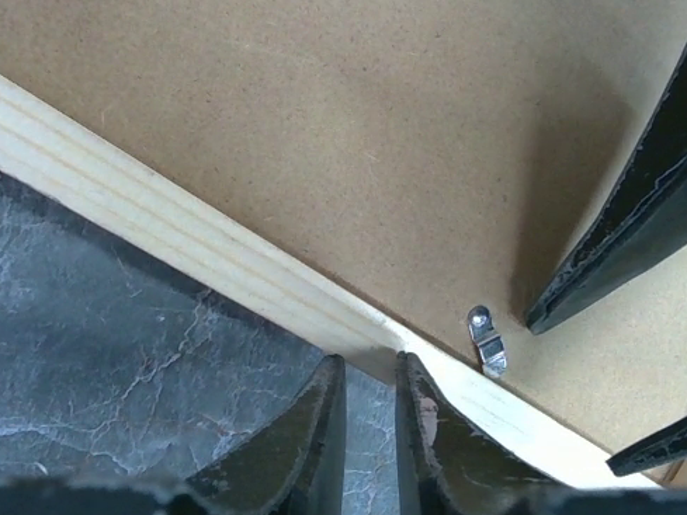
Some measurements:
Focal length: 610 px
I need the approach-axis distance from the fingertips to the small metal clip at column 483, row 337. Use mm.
18 mm
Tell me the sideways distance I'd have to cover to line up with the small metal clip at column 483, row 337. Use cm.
3.2 cm right
